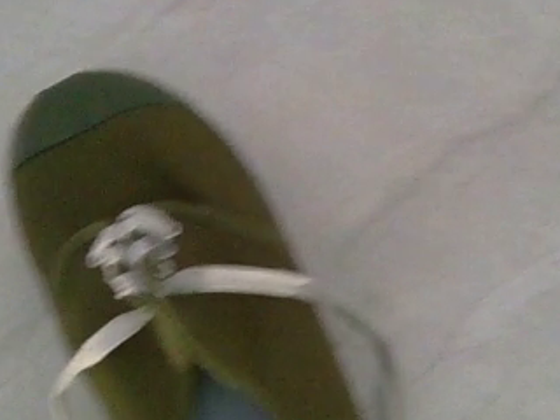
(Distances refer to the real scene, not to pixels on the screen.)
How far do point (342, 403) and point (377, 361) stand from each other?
0.170ft

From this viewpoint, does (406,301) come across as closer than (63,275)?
No

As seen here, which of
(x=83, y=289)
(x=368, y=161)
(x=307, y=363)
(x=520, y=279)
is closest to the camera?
(x=307, y=363)

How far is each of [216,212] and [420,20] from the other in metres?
0.161

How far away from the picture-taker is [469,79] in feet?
1.108

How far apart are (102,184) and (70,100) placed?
5.1cm

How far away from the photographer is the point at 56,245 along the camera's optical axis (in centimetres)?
28.6

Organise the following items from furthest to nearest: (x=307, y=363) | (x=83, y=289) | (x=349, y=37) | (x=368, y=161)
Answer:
(x=349, y=37)
(x=368, y=161)
(x=83, y=289)
(x=307, y=363)

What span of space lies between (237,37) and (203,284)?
6.83 inches

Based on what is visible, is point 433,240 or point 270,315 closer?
point 270,315

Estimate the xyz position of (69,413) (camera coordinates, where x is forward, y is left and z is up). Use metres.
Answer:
(0.298, 0.092, -0.089)

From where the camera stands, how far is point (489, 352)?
0.281m

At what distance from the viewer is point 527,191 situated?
30.8cm

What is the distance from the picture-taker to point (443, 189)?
1.034 feet

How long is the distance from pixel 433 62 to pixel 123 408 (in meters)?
0.220

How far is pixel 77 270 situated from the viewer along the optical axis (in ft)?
0.887

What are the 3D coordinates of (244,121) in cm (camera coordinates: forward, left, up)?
(34.8, 1.8, 4.4)

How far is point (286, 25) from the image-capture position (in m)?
0.369

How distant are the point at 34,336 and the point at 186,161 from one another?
0.362 feet

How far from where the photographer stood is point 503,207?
0.307 metres

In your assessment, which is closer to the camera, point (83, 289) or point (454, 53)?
point (83, 289)

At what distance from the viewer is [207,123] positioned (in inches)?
12.15

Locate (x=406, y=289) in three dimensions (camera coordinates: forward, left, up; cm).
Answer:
(29.8, -5.5, -3.5)
